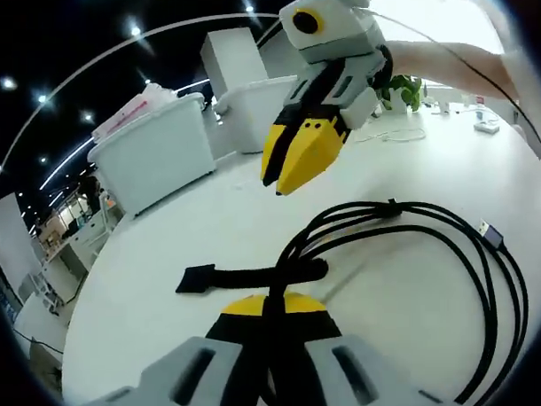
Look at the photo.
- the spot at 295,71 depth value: 112.1 inches
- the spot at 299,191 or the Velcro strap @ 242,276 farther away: the spot at 299,191
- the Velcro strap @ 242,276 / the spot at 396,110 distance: 35.6 inches
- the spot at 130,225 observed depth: 17.6 inches
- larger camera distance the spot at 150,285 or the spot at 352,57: the spot at 150,285
